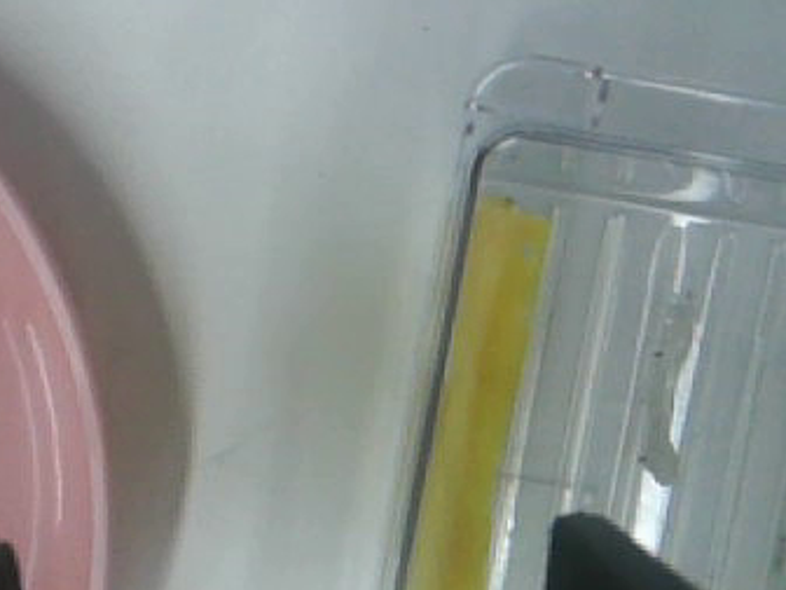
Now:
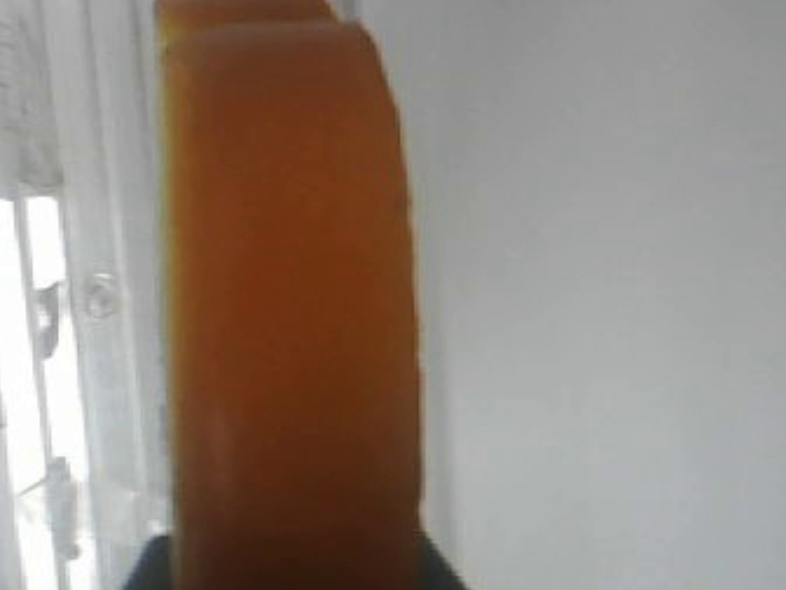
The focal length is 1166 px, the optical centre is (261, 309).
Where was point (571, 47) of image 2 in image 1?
out of view
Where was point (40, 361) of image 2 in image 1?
out of view
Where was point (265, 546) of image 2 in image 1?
moved
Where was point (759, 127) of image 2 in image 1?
out of view
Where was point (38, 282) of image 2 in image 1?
hidden
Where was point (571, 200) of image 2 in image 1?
out of view
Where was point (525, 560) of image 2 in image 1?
out of view
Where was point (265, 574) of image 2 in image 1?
moved
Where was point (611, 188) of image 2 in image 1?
out of view
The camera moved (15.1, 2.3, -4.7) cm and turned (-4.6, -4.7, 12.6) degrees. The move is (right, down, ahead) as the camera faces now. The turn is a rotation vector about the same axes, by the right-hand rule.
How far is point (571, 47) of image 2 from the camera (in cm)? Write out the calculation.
In image 1: out of view, so can't triangulate
Estimated depth ≈ 26.4 cm
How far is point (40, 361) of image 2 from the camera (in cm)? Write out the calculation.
In image 1: out of view, so can't triangulate
Estimated depth ≈ 28.6 cm
